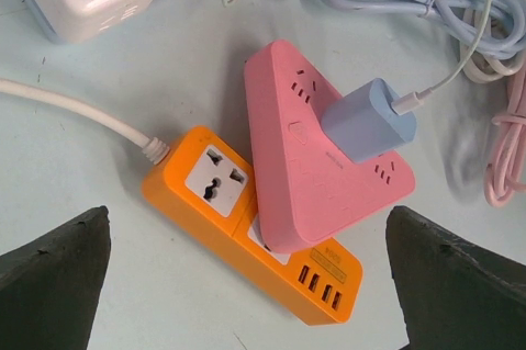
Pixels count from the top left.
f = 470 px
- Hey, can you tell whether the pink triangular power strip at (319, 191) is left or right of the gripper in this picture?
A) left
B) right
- B
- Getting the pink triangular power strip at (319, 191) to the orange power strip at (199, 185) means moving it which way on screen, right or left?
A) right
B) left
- B
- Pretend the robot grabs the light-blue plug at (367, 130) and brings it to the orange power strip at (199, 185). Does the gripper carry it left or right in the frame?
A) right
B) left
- B
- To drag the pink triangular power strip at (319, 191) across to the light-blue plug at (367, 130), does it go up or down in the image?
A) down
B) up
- B
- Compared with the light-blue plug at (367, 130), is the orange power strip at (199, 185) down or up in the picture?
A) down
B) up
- A
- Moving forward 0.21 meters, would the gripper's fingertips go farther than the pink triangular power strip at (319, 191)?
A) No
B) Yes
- B
